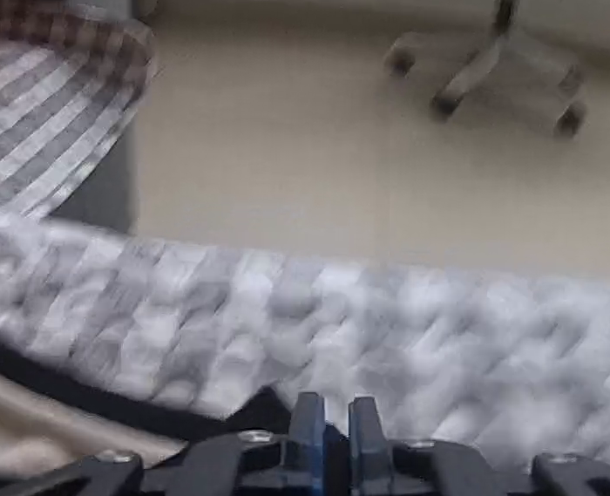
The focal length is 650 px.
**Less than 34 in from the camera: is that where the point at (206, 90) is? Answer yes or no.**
No

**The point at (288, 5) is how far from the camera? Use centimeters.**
197.8 cm

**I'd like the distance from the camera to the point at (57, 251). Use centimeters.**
25.9 cm

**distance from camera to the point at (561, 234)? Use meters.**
1.069 m

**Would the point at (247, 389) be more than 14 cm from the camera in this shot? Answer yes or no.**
Yes

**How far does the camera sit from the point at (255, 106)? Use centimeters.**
143.0 cm

